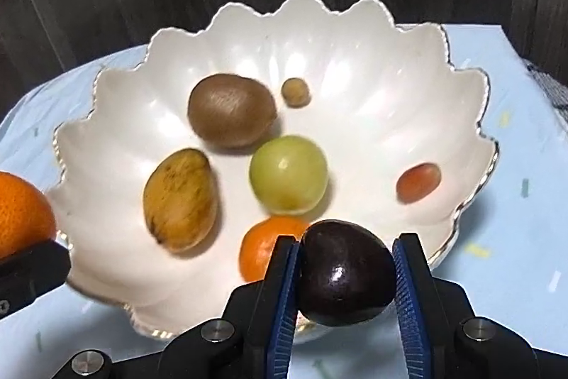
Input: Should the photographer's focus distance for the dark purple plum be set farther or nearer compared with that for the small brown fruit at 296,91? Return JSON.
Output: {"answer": "nearer"}
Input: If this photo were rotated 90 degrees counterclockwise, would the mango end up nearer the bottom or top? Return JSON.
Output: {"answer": "bottom"}
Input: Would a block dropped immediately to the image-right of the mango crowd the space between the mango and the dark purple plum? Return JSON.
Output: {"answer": "yes"}
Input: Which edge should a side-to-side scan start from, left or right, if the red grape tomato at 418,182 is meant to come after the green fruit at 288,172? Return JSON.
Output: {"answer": "left"}
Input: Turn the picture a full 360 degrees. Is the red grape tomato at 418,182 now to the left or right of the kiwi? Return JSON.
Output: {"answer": "right"}
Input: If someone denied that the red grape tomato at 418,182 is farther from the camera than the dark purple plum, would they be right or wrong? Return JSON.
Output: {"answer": "wrong"}
